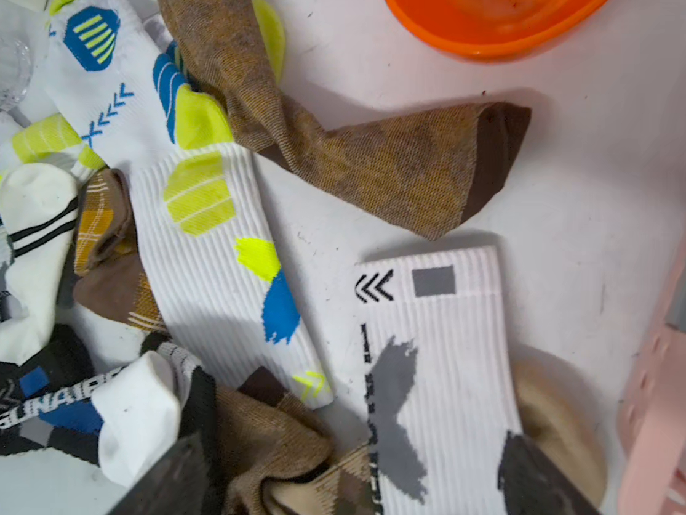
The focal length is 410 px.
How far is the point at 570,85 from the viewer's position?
0.658 feet

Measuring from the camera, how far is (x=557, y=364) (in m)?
0.208

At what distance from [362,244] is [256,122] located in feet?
0.309

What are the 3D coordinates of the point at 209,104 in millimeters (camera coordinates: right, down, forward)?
(-84, -90, 254)

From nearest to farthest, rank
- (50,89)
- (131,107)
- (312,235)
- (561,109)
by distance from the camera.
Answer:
1. (561,109)
2. (312,235)
3. (131,107)
4. (50,89)

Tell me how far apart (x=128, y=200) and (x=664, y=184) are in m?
0.314

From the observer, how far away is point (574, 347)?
0.672 ft

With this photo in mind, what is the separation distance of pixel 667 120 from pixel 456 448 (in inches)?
6.89

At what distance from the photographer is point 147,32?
302mm

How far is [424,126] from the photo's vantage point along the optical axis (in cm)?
21.2

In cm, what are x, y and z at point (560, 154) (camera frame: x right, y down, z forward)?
(11.0, -4.9, 20.4)

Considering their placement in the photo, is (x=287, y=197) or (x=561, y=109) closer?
(x=561, y=109)

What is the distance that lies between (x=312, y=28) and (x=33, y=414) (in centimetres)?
32.6

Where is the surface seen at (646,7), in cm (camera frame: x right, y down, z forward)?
(14.4, -11.1, 18.6)

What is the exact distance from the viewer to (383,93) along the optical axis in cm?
24.0

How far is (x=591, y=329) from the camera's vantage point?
0.660 ft

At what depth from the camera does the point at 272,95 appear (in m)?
0.228

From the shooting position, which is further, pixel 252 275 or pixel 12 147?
pixel 12 147

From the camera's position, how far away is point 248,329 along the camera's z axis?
10.28 inches

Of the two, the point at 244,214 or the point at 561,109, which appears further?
the point at 244,214

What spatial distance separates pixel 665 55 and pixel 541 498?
0.202 meters

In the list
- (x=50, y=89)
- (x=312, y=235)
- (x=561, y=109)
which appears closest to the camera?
(x=561, y=109)

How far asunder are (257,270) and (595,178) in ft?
0.625
